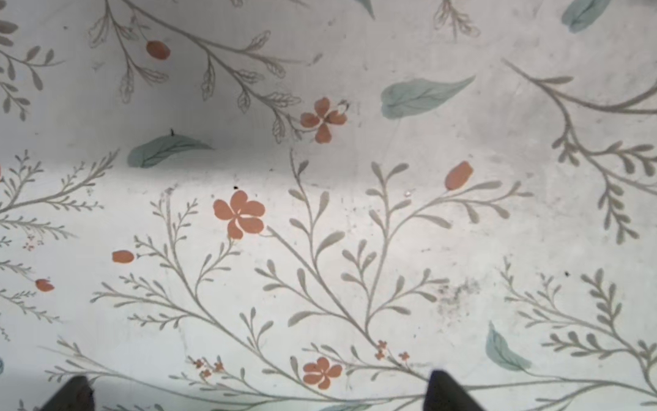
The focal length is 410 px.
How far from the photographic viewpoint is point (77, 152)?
138 millimetres

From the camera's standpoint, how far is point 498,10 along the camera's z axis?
0.14 m

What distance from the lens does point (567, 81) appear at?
0.16m

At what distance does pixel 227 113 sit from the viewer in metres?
0.14

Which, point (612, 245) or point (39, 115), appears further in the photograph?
point (612, 245)

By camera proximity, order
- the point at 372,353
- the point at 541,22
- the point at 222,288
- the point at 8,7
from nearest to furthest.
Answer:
the point at 8,7, the point at 541,22, the point at 222,288, the point at 372,353

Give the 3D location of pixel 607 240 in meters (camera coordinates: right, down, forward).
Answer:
(0.103, 0.011, 0.182)

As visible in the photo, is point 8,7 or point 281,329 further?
point 281,329

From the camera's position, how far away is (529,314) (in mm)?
191

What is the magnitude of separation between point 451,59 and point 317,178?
0.196ft

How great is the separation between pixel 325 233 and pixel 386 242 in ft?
0.08

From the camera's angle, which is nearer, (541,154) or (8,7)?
(8,7)

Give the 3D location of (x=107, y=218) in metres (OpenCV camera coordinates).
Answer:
(-0.087, 0.005, 0.150)

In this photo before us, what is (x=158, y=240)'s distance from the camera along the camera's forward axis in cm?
15.6

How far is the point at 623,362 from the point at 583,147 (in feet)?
0.31

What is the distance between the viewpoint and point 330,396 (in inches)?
7.67

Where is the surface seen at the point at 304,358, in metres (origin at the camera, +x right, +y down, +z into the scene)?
(-0.012, 0.061, 0.186)

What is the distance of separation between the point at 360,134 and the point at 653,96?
0.10m

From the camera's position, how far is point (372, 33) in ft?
0.46

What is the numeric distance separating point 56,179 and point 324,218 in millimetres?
104

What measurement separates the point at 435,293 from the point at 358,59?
9.4 cm

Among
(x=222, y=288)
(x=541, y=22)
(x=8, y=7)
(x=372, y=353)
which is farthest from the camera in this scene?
(x=372, y=353)

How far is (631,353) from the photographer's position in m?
0.20
